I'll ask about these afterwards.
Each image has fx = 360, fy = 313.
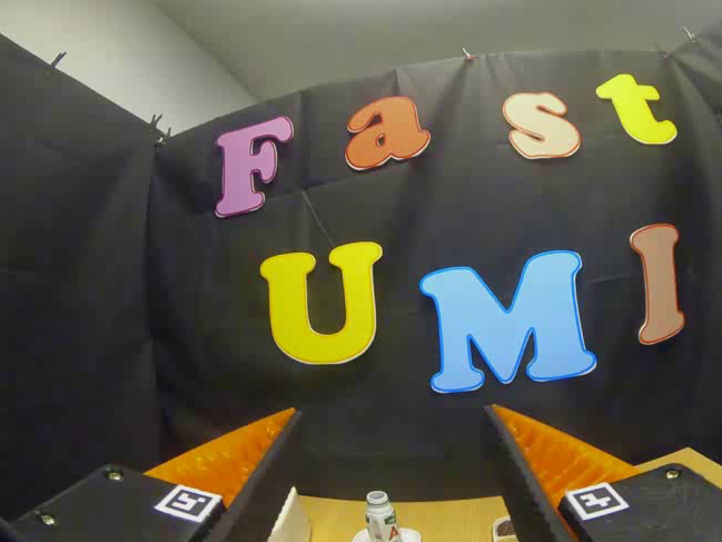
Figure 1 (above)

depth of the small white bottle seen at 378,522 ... 46.1 cm
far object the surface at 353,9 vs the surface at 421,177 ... the surface at 353,9
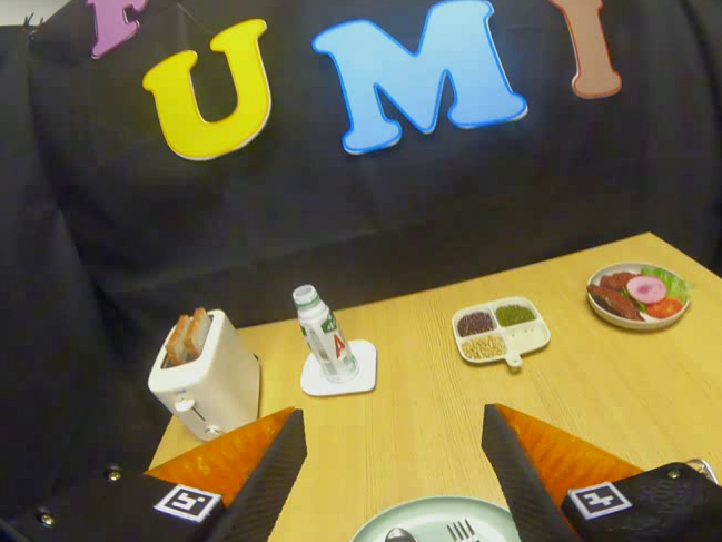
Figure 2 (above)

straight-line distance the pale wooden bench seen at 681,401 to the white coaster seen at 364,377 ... 50.7 cm
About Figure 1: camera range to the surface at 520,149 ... 64.6 cm
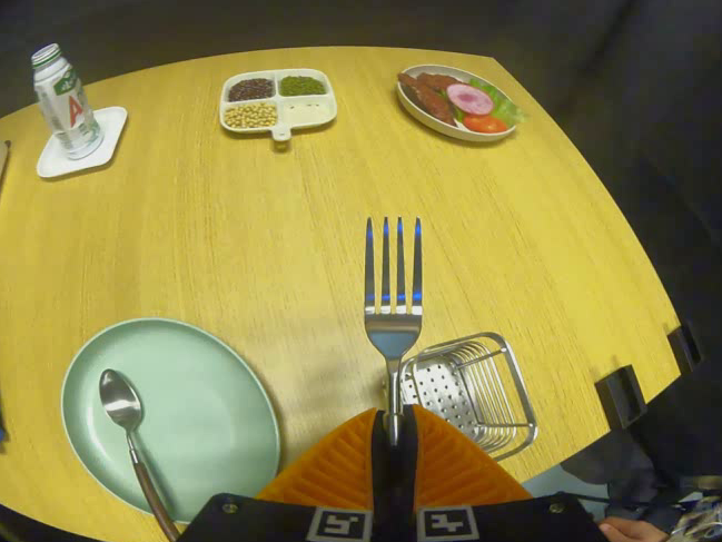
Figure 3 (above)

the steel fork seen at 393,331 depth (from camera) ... 14.0 cm
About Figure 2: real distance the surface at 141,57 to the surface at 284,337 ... 72.4 cm
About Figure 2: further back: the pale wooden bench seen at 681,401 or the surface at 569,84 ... the surface at 569,84
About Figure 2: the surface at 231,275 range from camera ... 70.5 cm
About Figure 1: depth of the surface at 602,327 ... 58.7 cm
